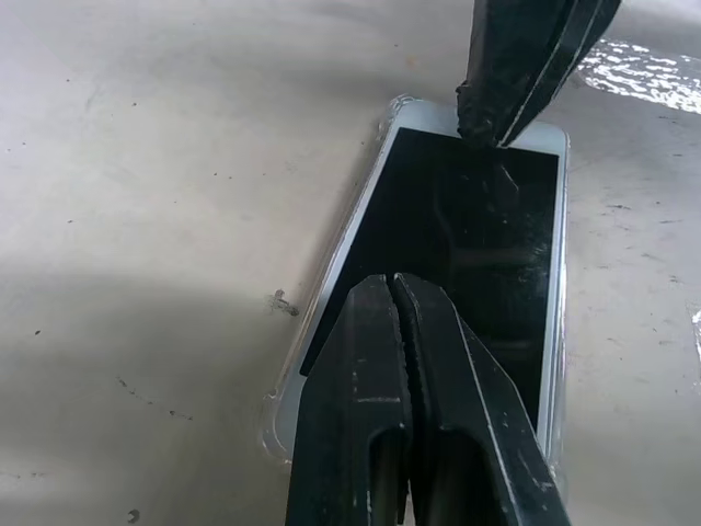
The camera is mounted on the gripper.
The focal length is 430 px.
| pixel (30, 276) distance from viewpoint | 10.2 centimeters |
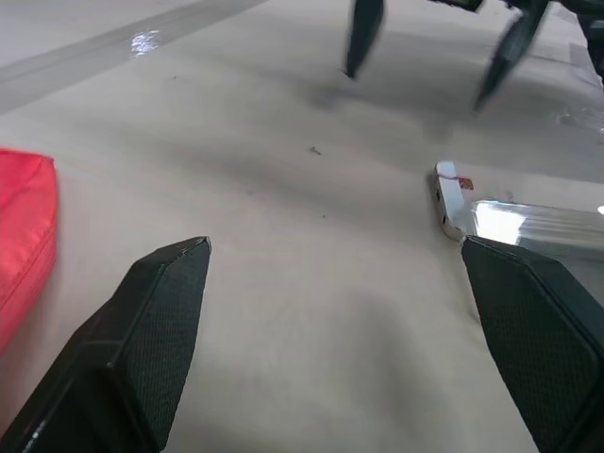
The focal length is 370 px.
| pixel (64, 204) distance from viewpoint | 15.1 centimeters |
